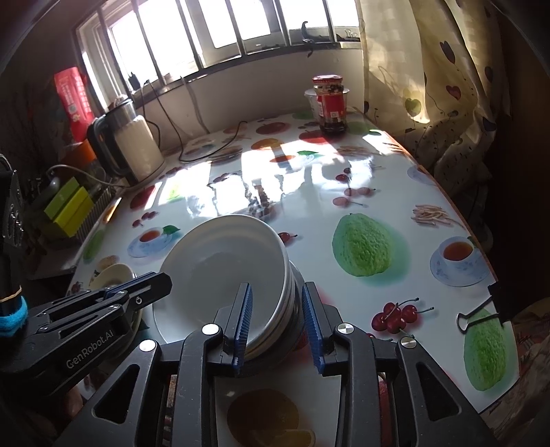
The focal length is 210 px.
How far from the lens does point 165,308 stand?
0.469 ft

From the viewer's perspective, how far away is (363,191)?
286mm

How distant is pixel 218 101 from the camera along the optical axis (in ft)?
1.853

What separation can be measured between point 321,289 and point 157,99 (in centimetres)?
74.1

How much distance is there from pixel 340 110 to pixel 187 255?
41.7 centimetres

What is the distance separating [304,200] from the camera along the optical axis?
29.8 cm

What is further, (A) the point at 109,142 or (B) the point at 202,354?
(A) the point at 109,142

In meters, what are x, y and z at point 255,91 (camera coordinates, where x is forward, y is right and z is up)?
(0.548, -0.058, 0.442)

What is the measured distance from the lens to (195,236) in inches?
6.71

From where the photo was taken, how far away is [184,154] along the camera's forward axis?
558mm

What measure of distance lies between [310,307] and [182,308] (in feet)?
0.363

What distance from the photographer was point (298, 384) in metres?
0.148

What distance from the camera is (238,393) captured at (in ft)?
0.495

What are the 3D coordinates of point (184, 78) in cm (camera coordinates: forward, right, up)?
(49.3, -28.8, 49.2)

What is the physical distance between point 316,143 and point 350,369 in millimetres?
429

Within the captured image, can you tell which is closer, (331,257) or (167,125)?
(331,257)

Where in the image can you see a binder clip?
[481,309]

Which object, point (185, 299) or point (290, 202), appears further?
point (290, 202)
